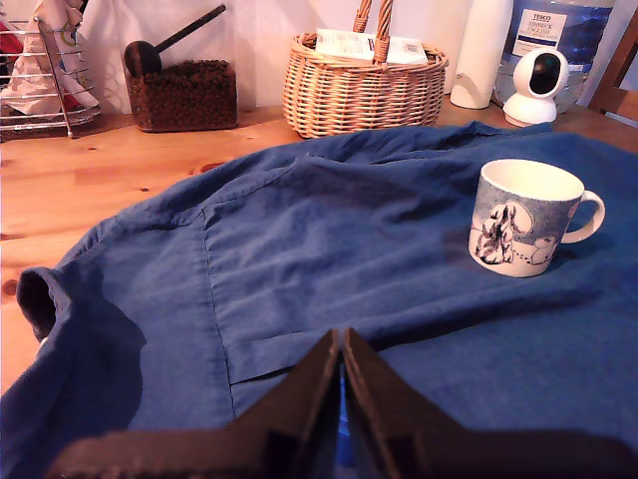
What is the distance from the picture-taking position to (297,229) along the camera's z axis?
1.401 ft

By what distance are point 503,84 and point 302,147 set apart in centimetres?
48.3

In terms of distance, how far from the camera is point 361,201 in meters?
0.456

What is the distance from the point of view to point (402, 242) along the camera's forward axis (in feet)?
1.396

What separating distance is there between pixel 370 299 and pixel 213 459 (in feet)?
0.998

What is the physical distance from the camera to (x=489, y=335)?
12.93 inches

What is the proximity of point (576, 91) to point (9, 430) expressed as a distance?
90.8 centimetres

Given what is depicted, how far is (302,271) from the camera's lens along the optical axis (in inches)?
14.84

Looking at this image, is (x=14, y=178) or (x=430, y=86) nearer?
(x=14, y=178)

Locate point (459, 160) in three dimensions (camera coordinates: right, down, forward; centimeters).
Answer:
(14.5, -8.8, 47.6)

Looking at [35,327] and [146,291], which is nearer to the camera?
[35,327]

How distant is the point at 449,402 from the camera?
0.281 metres

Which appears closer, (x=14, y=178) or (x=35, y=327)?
(x=35, y=327)

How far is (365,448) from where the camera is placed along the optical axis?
0.295 ft

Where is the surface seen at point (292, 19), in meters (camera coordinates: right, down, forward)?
(-0.045, -0.343, 0.691)

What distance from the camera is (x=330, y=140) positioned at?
53.6 centimetres

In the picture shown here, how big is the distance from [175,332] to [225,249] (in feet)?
0.338

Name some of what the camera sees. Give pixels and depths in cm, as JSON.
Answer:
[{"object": "coffee cup", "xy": [525, 216], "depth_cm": 36.4}]
